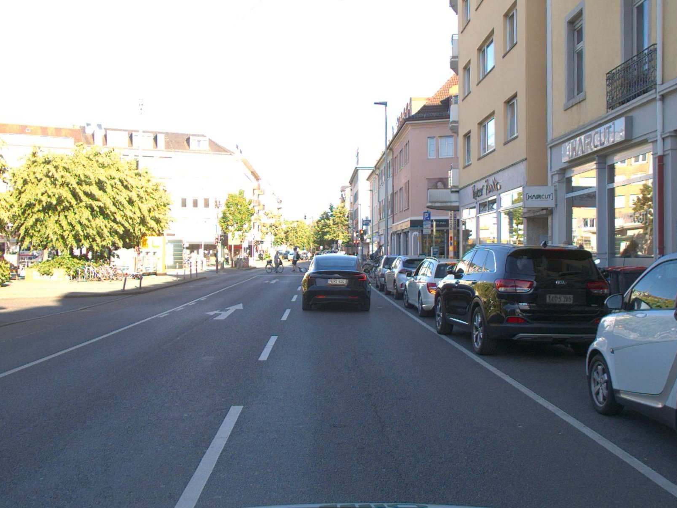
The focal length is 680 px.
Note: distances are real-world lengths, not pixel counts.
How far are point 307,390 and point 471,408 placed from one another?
190cm

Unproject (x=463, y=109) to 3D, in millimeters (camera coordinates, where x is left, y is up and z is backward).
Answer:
(-6079, 6674, -33070)

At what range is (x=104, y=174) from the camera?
3703cm

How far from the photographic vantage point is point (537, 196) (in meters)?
20.1

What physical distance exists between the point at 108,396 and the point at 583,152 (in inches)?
560

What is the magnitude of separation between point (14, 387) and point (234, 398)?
109 inches

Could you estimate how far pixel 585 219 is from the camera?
61.2 ft

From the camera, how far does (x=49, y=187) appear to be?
3376 cm

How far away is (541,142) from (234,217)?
165 feet

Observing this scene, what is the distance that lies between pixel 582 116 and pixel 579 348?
9.27 m

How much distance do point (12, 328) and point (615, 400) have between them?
13.3m

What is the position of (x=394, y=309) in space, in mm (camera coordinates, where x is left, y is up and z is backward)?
(-1573, -1478, -19232)

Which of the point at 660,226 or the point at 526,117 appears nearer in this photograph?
the point at 660,226

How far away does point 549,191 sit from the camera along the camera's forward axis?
20171 mm

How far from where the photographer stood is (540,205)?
2017cm

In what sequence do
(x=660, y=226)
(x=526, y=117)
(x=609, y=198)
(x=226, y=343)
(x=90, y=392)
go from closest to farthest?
(x=90, y=392)
(x=226, y=343)
(x=660, y=226)
(x=609, y=198)
(x=526, y=117)

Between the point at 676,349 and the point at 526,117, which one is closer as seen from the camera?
the point at 676,349

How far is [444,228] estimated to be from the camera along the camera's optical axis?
171 ft

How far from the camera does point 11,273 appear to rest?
29.6 meters

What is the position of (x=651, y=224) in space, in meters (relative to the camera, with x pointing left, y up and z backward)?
(-6.87, 0.62, -15.00)

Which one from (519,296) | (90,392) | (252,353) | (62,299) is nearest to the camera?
(90,392)

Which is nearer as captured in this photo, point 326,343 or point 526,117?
point 326,343

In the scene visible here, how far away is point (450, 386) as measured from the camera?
26.5 ft
